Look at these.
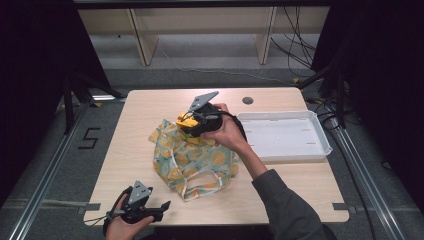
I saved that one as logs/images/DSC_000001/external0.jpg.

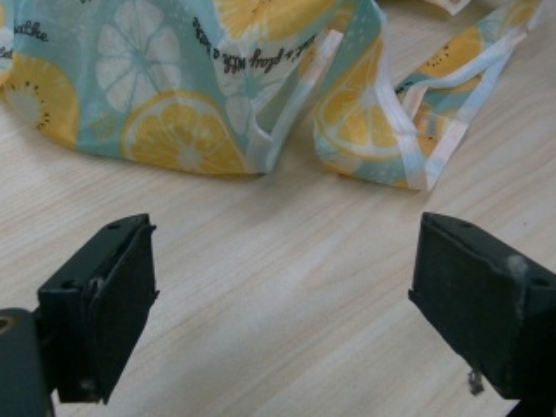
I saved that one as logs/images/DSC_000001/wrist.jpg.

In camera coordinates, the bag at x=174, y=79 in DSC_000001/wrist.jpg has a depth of 13.4 centimetres.
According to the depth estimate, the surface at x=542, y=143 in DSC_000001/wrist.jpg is 17.8 centimetres from the camera.
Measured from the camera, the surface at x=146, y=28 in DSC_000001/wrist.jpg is 13.0 centimetres away.
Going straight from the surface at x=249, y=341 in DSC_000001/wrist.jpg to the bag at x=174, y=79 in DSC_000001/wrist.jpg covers 9.5 centimetres.
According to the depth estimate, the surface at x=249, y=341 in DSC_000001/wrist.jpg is 12.4 centimetres from the camera.
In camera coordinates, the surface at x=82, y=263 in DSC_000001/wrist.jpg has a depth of 7.1 centimetres.
